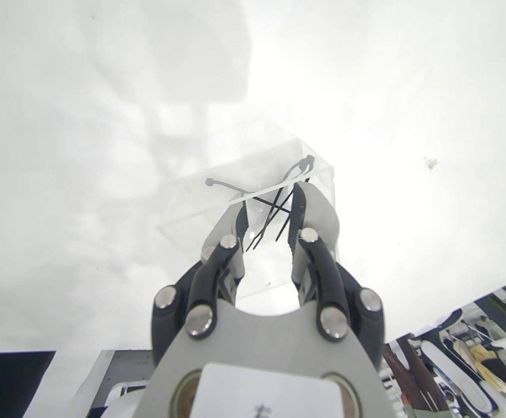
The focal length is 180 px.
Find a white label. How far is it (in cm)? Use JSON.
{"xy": [229, 391], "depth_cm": 4.2}
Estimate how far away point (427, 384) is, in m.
1.754
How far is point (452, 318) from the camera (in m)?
1.732
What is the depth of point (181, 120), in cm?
9.9
